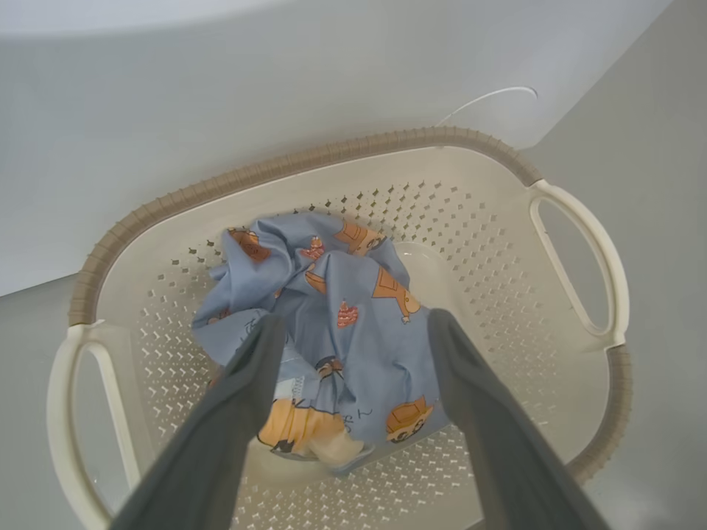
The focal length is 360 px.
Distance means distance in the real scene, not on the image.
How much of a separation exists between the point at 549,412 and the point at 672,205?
330 millimetres

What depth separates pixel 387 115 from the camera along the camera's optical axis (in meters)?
0.226

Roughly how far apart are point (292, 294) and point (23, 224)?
15.5 cm

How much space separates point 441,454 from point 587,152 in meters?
0.361

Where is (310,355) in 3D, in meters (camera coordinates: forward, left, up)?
(0.220, 0.026, -0.055)

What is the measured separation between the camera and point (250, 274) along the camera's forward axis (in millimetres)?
219

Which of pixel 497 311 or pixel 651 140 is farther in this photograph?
pixel 651 140

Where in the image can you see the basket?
(309, 157)

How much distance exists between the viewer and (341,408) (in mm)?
232

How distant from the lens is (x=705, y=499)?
0.309 m

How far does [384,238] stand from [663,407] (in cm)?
31.1

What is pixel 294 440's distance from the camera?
23.9cm

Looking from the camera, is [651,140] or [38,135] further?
[651,140]

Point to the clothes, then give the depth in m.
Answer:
(331, 294), 0.228 m

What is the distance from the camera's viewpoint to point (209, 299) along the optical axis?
0.224m

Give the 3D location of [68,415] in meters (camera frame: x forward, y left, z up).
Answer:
(0.155, 0.121, -0.064)

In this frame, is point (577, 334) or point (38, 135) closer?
point (38, 135)

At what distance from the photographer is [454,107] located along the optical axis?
0.802 ft

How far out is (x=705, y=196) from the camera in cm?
40.1
